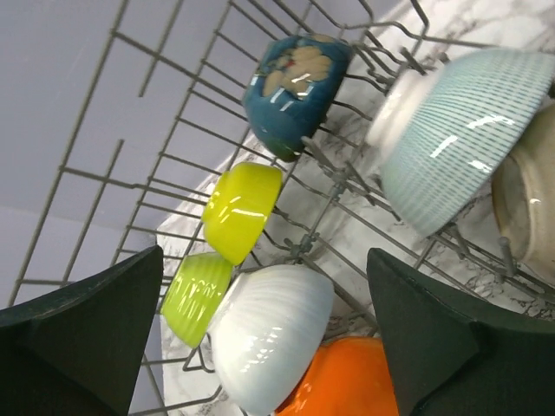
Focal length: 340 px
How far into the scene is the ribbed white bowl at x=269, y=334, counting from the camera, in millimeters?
225 millimeters
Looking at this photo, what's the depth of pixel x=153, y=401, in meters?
0.540 meters
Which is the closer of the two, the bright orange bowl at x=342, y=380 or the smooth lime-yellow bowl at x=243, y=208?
the bright orange bowl
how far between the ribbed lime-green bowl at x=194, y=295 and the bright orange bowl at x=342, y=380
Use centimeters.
18.4 centimeters
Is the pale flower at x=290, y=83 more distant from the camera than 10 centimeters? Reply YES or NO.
YES
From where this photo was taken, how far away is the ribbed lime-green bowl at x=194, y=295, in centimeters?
34.0 centimeters
